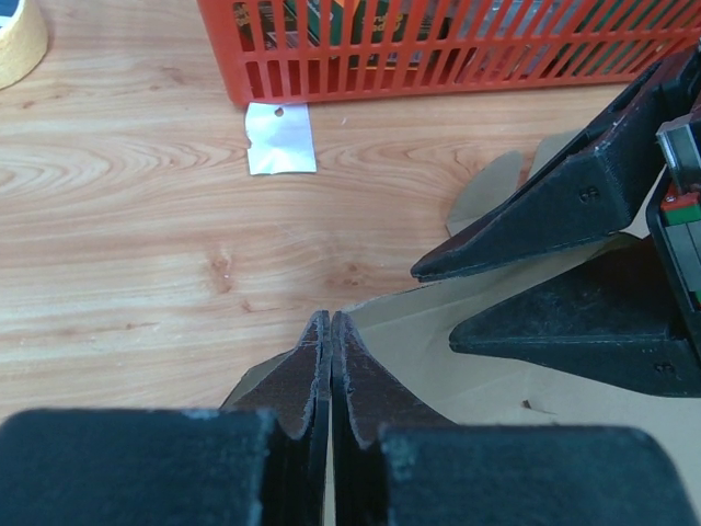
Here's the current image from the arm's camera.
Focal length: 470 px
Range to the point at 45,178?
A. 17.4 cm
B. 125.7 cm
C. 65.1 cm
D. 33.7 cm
D.
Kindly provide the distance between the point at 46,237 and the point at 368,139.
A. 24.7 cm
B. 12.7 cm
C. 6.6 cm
A.
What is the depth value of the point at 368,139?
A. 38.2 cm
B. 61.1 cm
A.
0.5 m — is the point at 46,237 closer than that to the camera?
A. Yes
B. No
A.
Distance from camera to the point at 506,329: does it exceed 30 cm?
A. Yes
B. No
B.
